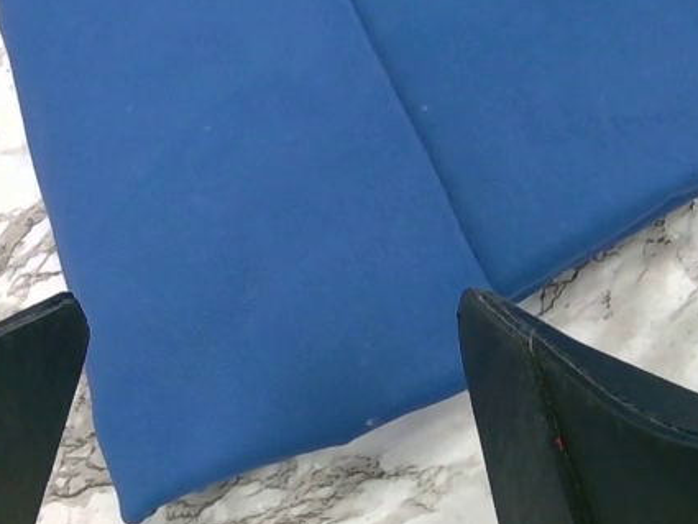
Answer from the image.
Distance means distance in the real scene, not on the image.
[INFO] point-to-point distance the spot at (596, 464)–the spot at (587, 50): 19.1 cm
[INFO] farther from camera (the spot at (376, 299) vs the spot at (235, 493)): the spot at (235, 493)
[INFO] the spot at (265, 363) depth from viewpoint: 22.8 cm
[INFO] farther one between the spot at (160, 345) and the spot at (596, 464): the spot at (160, 345)
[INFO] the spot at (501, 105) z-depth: 24.1 cm
